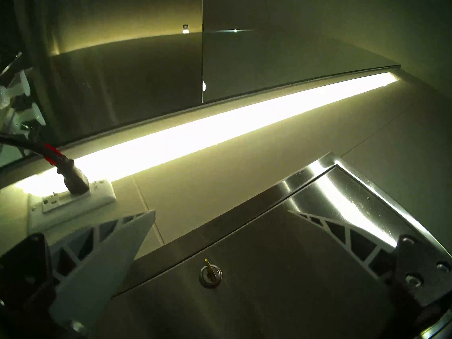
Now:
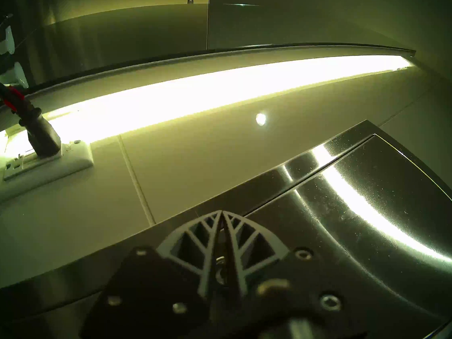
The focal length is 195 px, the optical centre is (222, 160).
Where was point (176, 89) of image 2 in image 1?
[176, 134]
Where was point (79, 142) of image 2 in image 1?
[103, 181]
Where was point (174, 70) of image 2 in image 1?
[173, 121]
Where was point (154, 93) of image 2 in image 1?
[159, 138]
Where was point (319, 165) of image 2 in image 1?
[283, 195]
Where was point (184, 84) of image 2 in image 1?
[181, 130]
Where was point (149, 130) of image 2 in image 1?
[156, 169]
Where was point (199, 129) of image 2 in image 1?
[193, 168]
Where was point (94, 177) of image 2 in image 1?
[116, 210]
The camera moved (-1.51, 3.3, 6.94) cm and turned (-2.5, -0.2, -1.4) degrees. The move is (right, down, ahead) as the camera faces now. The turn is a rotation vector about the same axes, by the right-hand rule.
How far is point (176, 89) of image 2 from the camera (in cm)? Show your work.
In image 1: (176, 134)
Lens distortion: small
Without the rotation = (176, 134) rotated by (2.5, 0.2, 1.4) degrees = (177, 124)
Shift in y = 124 − 89 = 35 px
Pixels from centre = 124 − 160 = -36 px
Depth = (focal length × move down − pixels from centre × move ahead) / shift = (195 × 3.3 − (-36) × 6.94) / 35 = (643.5 − (-249.84)) / 35 = 893.34 / 35 = 25.5 cm
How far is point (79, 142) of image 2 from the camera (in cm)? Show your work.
In image 1: (103, 181)
Lens distortion: too large to triangulate
Depth ≈ 18.6 cm
